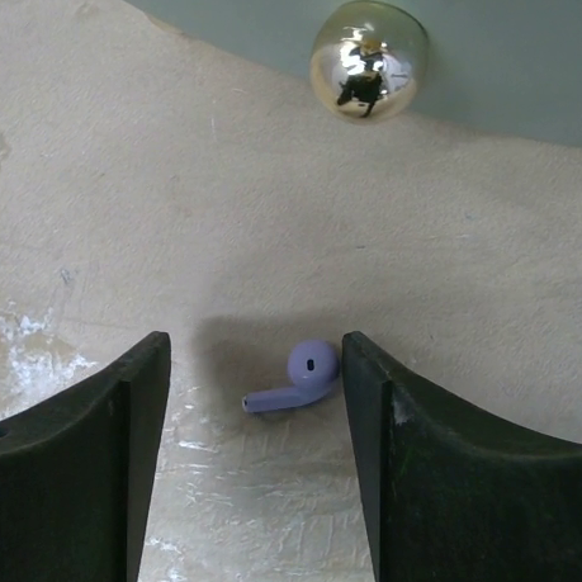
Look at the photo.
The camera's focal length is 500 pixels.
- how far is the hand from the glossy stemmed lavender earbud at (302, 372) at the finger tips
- 1.6 centimetres
